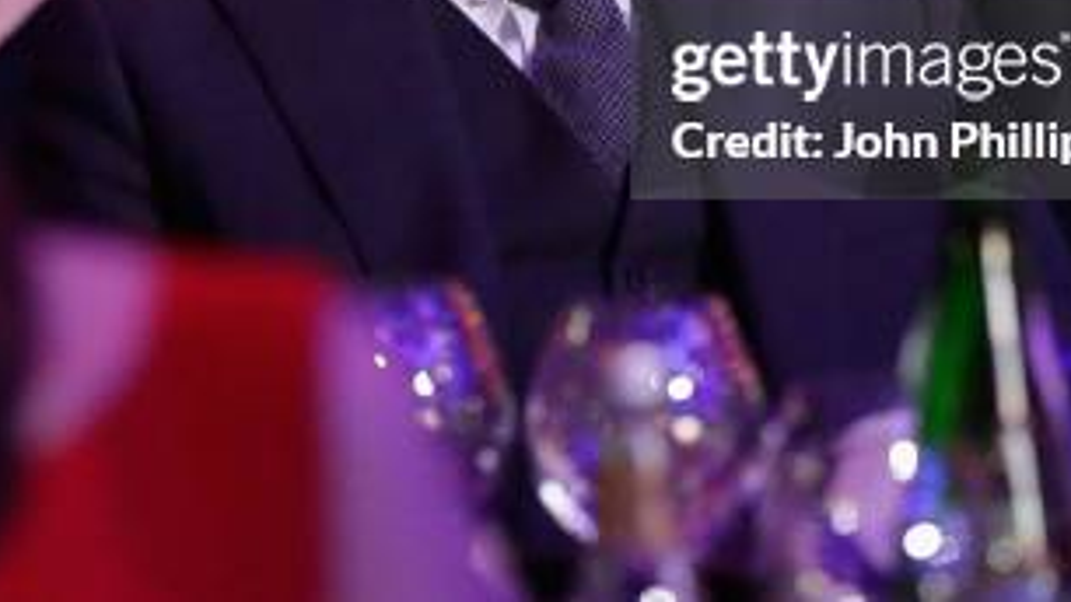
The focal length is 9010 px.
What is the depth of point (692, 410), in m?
5.684
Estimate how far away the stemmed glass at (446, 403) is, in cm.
580.9
